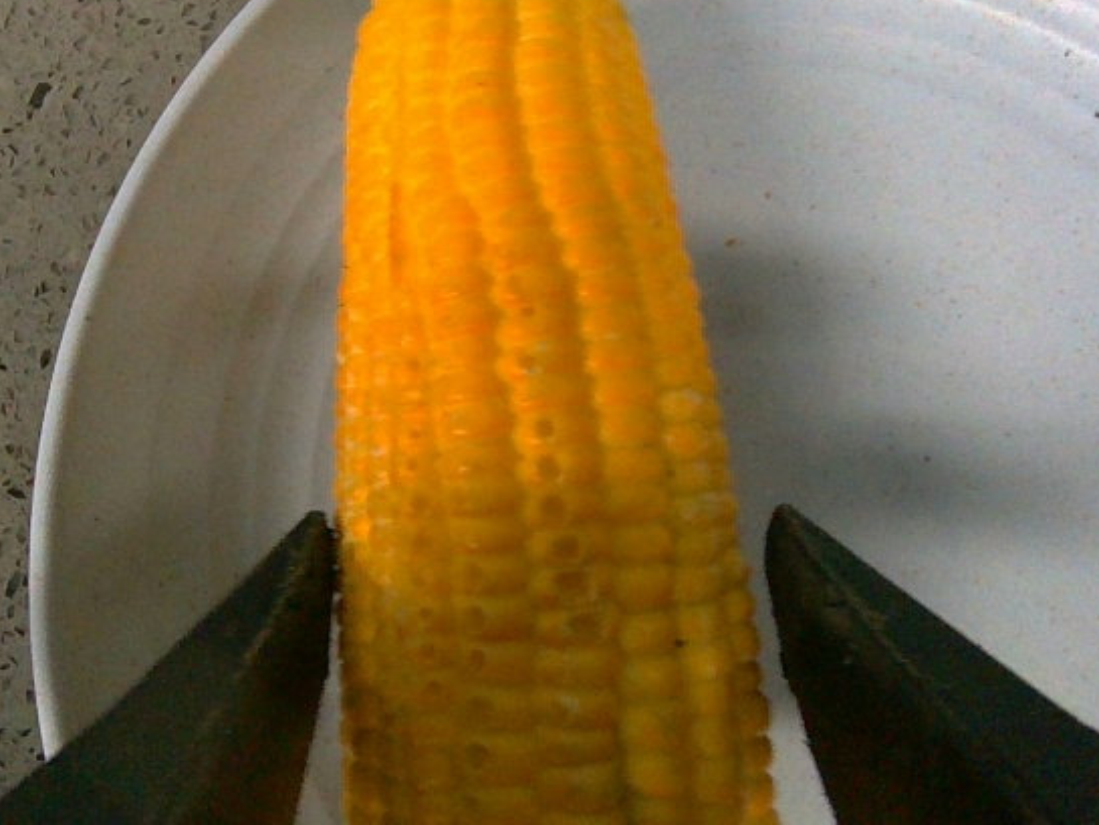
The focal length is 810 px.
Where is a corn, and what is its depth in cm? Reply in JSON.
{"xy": [551, 644], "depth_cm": 8.0}
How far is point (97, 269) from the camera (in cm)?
10.7
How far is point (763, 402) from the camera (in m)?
0.126
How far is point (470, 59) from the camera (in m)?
0.095
